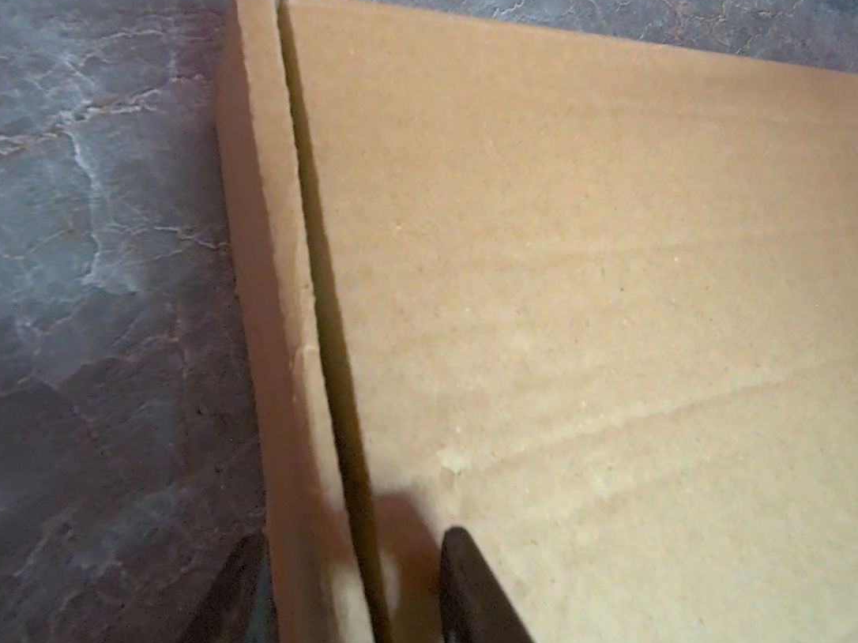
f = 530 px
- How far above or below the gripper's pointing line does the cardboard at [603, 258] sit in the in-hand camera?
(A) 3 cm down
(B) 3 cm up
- (B) 3 cm up
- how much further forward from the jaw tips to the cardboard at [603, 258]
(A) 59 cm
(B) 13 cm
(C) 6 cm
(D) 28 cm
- (C) 6 cm
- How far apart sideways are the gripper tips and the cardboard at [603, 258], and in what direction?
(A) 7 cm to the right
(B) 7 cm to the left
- (A) 7 cm to the right
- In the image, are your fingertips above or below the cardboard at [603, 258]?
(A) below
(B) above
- (A) below
